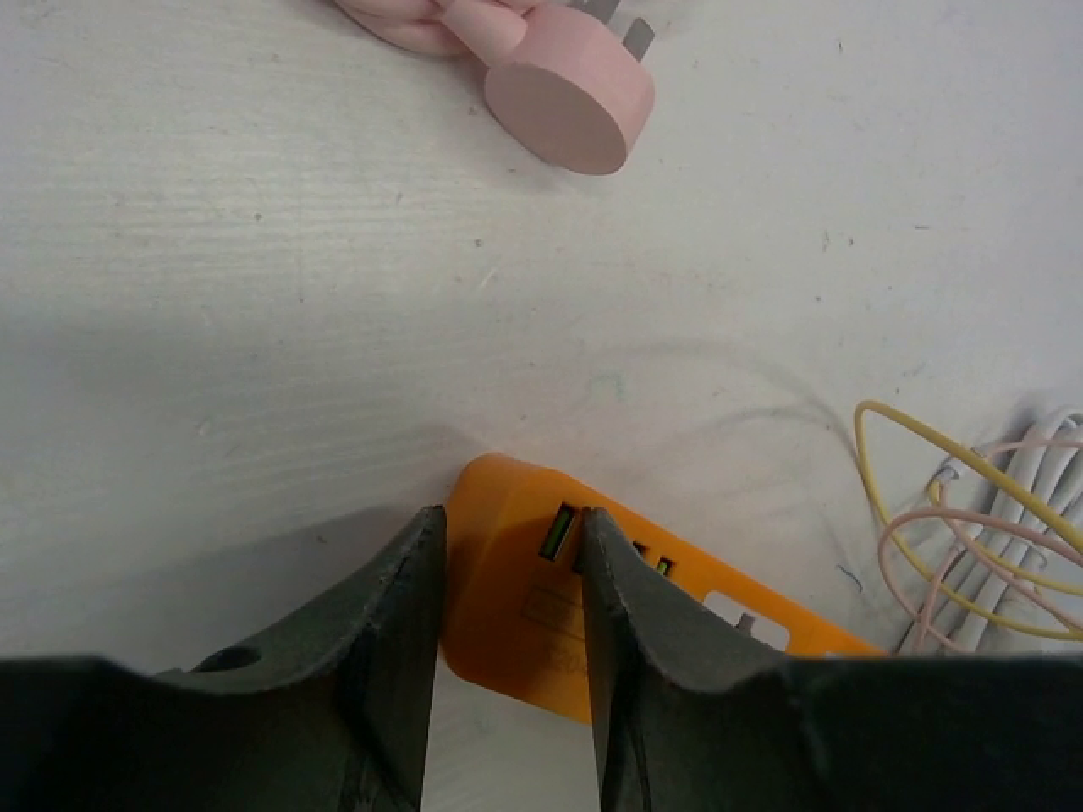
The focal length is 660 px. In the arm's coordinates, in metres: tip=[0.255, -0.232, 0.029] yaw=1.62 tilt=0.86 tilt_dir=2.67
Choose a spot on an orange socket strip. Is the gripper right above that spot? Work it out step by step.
Orange socket strip: pixel (513, 616)
Going straight down, the gripper lands at: (515, 520)
Gap right in the image ≈ -0.005 m
Gap up in the image ≈ -0.019 m
Image right, in the arm's axes = (cos(yaw), sin(yaw)) = (cos(1.62), sin(1.62)) = (-0.049, 0.999)
Image up, in the arm's axes = (-sin(yaw), cos(yaw)) = (-0.999, -0.049)
Move = gap right × image right + gap up × image up = -0.005 × (-0.049, 0.999) + (-0.019) × (-0.999, -0.049) = (0.019, -0.004) m
Goal = tip + move = (0.255, -0.232) + (0.019, -0.004) = (0.274, -0.236) m
Distance to move = √(0.019² + (-0.004)²) = 0.019 m
Lined up (within 0.02 m)? 0.019 < 0.02, so yes
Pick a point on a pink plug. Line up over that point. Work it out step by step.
Pink plug: pixel (569, 88)
Going straight down, the gripper lands at: (515, 520)
Gap right in the image ≈ 0.009 m
Gap up in the image ≈ 0.092 m
Image right, in the arm's axes = (cos(yaw), sin(yaw)) = (cos(1.62), sin(1.62)) = (-0.049, 0.999)
Image up, in the arm's axes = (-sin(yaw), cos(yaw)) = (-0.999, -0.049)
Move = gap right × image right + gap up × image up = 0.009 × (-0.049, 0.999) + 0.092 × (-0.999, -0.049) = (-0.092, 0.004) m
Goal = tip + move = (0.255, -0.232) + (-0.092, 0.004) = (0.163, -0.228) m
Distance to move = √((-0.092)² + 0.004²) = 0.092 m
Lined up before the move (within 0.02 m)? 0.092 ≥ 0.02, so no
